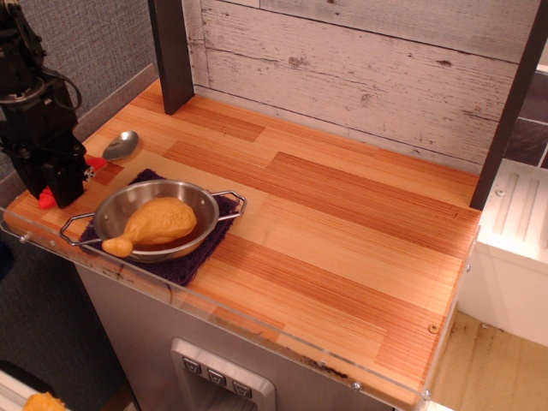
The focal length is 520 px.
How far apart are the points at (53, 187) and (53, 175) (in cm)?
1.7
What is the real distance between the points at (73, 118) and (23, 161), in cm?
5.6
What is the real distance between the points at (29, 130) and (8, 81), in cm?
4.0
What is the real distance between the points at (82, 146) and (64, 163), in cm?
2.7
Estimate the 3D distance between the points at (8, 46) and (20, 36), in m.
0.016
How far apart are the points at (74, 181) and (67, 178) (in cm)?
2.1
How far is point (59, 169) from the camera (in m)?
0.427
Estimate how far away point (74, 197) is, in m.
0.464
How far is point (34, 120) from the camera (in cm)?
40.7
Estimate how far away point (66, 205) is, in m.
0.454
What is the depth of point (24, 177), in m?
0.454
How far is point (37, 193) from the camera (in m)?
0.467
